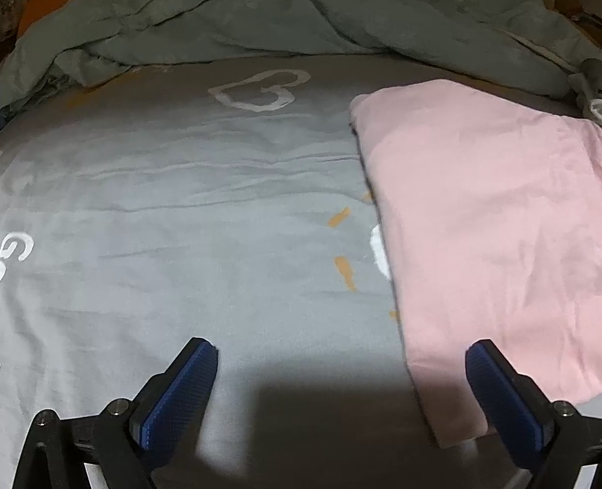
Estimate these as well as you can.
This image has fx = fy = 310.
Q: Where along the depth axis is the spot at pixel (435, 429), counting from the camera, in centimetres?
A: 8.4
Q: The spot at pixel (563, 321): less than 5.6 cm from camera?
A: No
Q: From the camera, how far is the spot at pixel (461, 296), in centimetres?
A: 11.6
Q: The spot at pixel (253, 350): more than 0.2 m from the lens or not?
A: No
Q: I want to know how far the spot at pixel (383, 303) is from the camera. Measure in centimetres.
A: 11.9
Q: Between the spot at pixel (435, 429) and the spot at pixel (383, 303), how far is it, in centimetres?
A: 5.4
